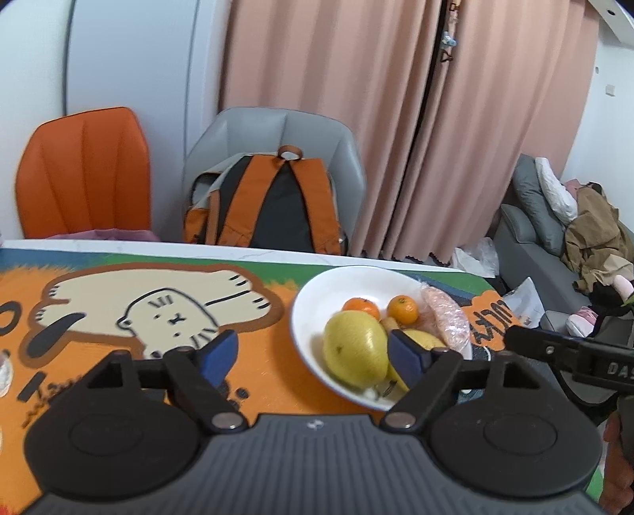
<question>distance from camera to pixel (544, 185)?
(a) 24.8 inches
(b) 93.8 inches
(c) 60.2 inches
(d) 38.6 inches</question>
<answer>c</answer>
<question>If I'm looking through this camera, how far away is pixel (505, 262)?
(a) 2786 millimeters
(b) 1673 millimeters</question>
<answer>b</answer>
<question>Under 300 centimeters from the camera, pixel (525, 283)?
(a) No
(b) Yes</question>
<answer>b</answer>
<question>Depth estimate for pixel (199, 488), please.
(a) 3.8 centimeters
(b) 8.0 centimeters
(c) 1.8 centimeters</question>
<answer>a</answer>
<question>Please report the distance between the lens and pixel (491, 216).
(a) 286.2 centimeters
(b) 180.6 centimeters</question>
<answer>b</answer>
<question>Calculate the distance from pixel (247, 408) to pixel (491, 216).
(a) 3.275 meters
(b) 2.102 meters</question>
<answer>b</answer>
